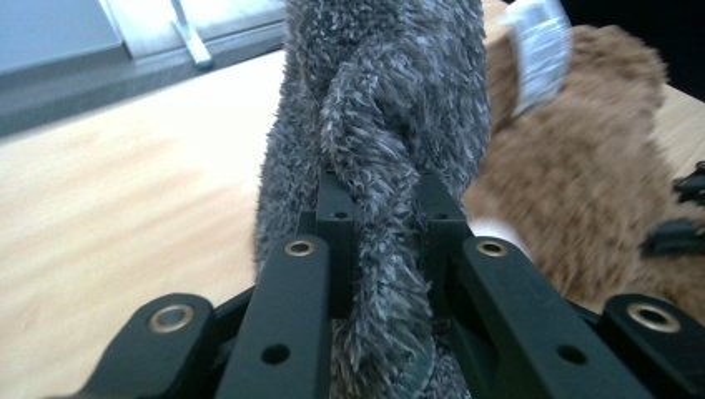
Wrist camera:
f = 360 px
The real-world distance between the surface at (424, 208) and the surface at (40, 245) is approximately 32 cm.
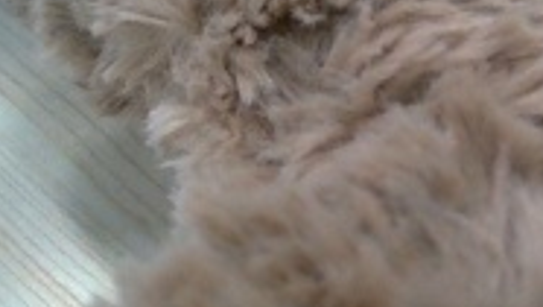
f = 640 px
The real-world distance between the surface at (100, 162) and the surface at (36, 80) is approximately 5 cm.
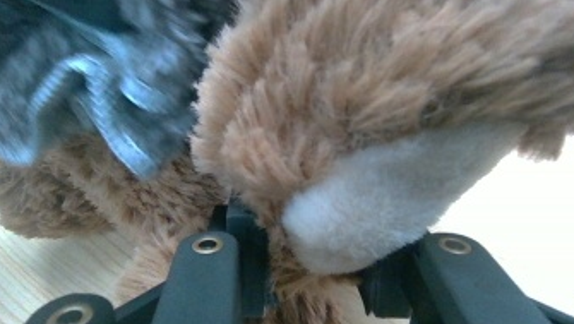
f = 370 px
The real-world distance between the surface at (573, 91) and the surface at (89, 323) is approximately 8 cm.
